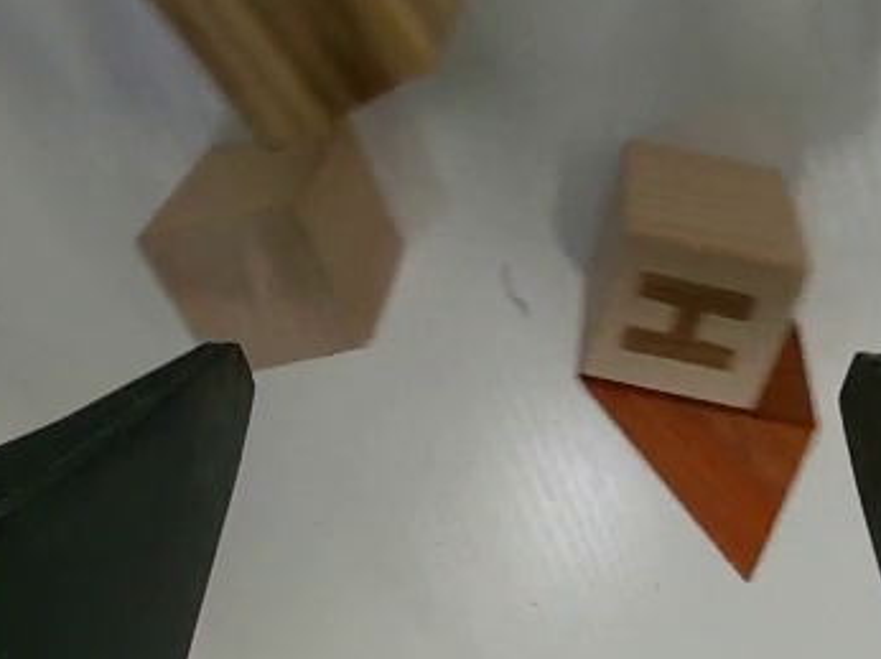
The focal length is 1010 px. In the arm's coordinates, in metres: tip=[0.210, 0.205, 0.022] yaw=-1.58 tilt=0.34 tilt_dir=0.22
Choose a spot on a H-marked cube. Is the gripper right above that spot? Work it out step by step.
H-marked cube: pixel (698, 278)
Where the gripper would land: (556, 234)
Gap right in the picture: about 0.024 m
Gap up in the picture: about 0.011 m (measured parallel to the ground, though from here the point appears below the landing spot)
Picture right, in the arm's axes = (cos(yaw), sin(yaw)) = (cos(-1.58), sin(-1.58)) = (-0.009, -1.000)
Picture up, in the arm's axes = (-sin(yaw), cos(yaw)) = (1.000, -0.009)
Move = gap right * picture right + gap up * picture up = 0.024 * (-0.009, -1.000) + 0.011 * (1.000, -0.009) = (0.011, -0.024) m
Goal = tip + move = (0.210, 0.205) + (0.011, -0.024) = (0.221, 0.181) m
Length of the move = sqrt(0.011^2 + (-0.024)^2) = 0.026 m
Lined up (within 0.02 m)? 0.026 >= 0.02, so no
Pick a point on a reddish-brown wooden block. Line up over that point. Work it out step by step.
Reddish-brown wooden block: pixel (726, 459)
Where the gripper would land: (556, 234)
Gap right in the picture: about 0.031 m
Gap up in the picture: about -0.026 m
Picture right, in the arm's axes = (cos(yaw), sin(yaw)) = (cos(-1.58), sin(-1.58)) = (-0.009, -1.000)
Picture up, in the arm's axes = (-sin(yaw), cos(yaw)) = (1.000, -0.009)
Move = gap right * picture right + gap up * picture up = 0.031 * (-0.009, -1.000) + (-0.026) * (1.000, -0.009) = (-0.026, -0.031) m
Goal = tip + move = (0.210, 0.205) + (-0.026, -0.031) = (0.184, 0.174) m
Length of the move = sqrt((-0.026)^2 + (-0.031)^2) = 0.040 m
Already lined up (within 0.02 m)? 0.040 >= 0.02, so no
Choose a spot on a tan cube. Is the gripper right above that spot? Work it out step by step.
Tan cube: pixel (273, 248)
Where the gripper would land: (556, 234)
Gap right in the picture: about -0.041 m
Gap up in the picture: about 0.014 m
Picture right, in the arm's axes = (cos(yaw), sin(yaw)) = (cos(-1.58), sin(-1.58)) = (-0.009, -1.000)
Picture up, in the arm's axes = (-sin(yaw), cos(yaw)) = (1.000, -0.009)
Move = gap right * picture right + gap up * picture up = -0.041 * (-0.009, -1.000) + 0.014 * (1.000, -0.009) = (0.014, 0.041) m
Goal = tip + move = (0.210, 0.205) + (0.014, 0.041) = (0.224, 0.246) m
Length of the move = sqrt(0.014^2 + 0.041^2) = 0.043 m
Lined up (within 0.02 m)? 0.043 >= 0.02, so no
